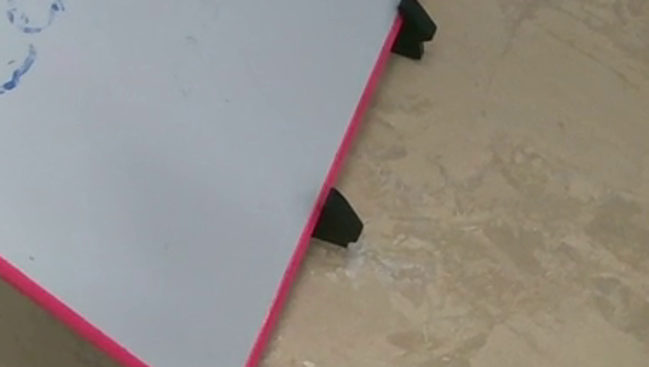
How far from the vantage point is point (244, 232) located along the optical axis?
353 millimetres

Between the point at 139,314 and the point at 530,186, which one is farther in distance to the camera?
the point at 530,186

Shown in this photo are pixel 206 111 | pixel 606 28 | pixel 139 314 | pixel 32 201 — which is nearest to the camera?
pixel 32 201

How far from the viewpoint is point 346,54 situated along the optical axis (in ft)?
1.412

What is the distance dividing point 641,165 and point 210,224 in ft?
0.941

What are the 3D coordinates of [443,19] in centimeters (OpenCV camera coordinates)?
(7.6, -10.7, 52.8)

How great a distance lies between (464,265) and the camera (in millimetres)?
426

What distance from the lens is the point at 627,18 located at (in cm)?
55.7

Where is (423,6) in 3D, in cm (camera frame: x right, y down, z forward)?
(6.3, -11.7, 53.2)

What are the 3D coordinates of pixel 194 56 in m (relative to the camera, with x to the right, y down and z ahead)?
(-0.059, -0.057, 0.340)

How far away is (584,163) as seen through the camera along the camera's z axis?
480mm

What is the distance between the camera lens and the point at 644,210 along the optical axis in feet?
1.539

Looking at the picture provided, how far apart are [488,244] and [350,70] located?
0.125m

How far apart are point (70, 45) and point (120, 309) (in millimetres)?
106

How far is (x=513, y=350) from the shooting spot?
15.88 inches

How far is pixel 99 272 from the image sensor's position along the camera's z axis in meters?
0.287

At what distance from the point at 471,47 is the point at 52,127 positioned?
1.043 feet

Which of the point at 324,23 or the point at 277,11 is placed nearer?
the point at 277,11

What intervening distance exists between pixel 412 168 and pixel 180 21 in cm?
17.8

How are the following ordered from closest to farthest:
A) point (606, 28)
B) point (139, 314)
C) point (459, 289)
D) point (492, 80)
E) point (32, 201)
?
point (32, 201) → point (139, 314) → point (459, 289) → point (492, 80) → point (606, 28)

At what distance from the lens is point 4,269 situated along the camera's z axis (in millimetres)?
255

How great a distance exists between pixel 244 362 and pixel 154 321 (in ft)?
0.192
